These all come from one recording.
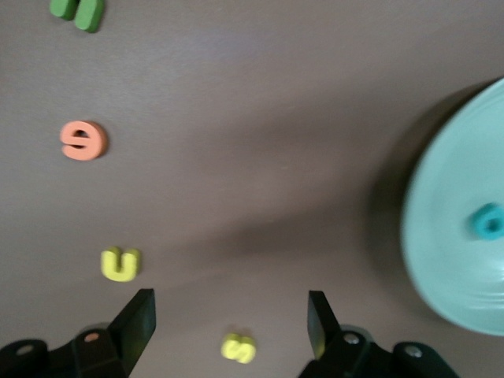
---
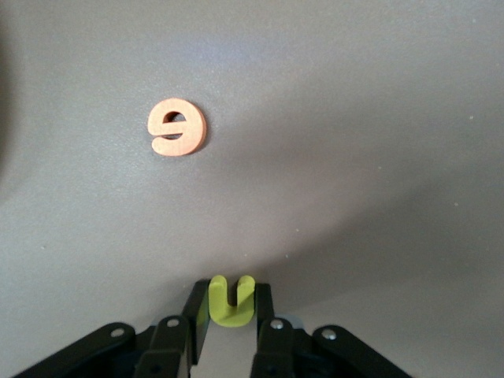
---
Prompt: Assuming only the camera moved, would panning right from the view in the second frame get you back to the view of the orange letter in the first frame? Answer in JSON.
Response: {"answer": "yes"}

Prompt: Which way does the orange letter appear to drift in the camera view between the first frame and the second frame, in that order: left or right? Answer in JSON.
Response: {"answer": "right"}

